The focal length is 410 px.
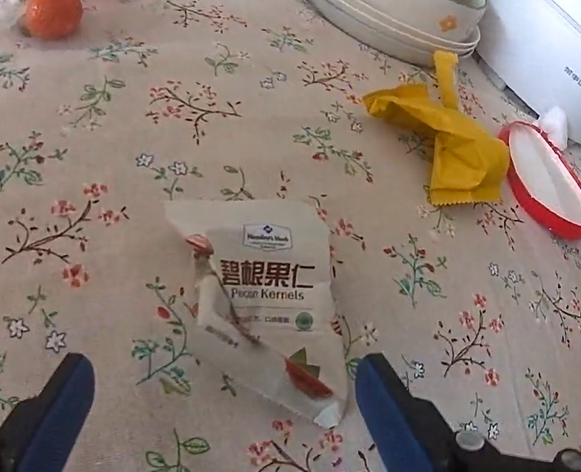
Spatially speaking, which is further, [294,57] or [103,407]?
[294,57]

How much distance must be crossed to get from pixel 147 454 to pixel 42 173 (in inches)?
5.58

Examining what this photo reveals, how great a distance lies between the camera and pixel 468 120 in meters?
0.226

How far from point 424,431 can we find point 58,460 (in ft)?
0.269

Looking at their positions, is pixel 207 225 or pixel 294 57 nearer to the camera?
pixel 207 225

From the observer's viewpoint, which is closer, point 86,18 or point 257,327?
point 257,327

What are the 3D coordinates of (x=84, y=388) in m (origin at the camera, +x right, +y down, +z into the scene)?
(-0.052, 0.040, 0.090)

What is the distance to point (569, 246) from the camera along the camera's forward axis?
0.921 feet

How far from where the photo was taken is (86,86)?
20.8cm

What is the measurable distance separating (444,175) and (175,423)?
0.662 ft

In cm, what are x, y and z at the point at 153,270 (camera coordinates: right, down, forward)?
(-5.9, 1.5, 16.7)

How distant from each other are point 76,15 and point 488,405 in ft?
1.149

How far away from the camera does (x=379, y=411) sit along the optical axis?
0.094m

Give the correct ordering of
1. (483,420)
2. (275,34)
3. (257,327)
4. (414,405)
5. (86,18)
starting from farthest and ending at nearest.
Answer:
(275,34) → (86,18) → (483,420) → (257,327) → (414,405)

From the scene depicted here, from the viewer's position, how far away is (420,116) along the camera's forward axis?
231 mm

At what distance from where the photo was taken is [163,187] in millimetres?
189

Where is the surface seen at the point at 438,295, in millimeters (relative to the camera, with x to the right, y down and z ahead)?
(82, 31, 210)

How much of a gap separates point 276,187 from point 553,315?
21.0cm

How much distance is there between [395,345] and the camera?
7.33 inches

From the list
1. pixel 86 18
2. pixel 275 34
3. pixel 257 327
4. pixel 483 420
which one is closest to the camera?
pixel 257 327

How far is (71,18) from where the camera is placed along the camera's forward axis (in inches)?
8.56

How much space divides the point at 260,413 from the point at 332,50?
0.888 ft

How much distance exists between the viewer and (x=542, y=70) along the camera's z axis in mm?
321
